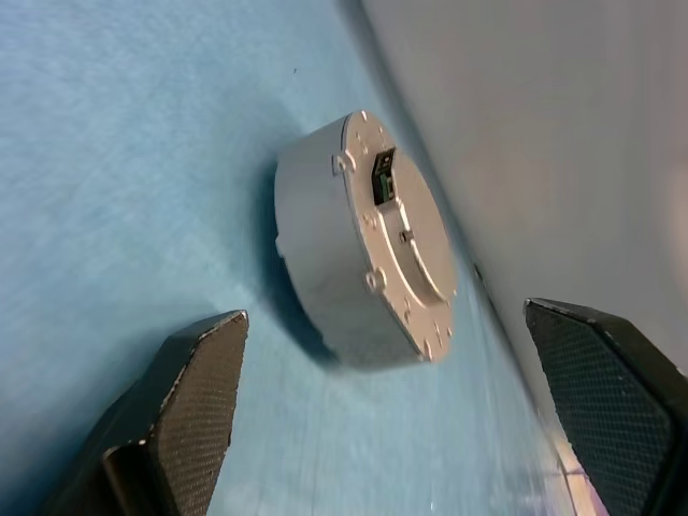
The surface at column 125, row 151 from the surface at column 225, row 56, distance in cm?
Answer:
7.0
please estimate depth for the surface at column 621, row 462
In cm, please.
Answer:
6.9
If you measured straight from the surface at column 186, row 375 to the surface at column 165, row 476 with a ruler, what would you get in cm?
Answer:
1.5
